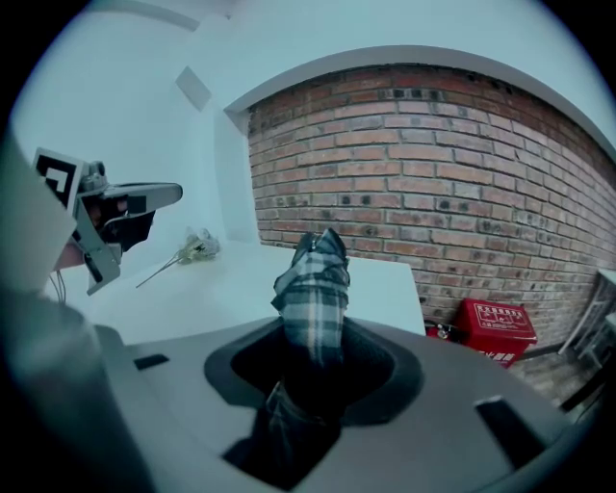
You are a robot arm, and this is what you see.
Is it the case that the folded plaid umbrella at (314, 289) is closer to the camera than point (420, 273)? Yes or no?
Yes.
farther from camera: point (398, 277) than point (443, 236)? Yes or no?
No.
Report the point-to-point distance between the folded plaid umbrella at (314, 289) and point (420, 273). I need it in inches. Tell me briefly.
Around 24.7 inches, point to point.
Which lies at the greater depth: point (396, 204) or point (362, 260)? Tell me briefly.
Point (396, 204), by depth.
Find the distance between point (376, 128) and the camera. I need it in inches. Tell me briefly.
Somewhere near 16.5 inches.
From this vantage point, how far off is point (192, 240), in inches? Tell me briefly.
16.0 inches, roughly.
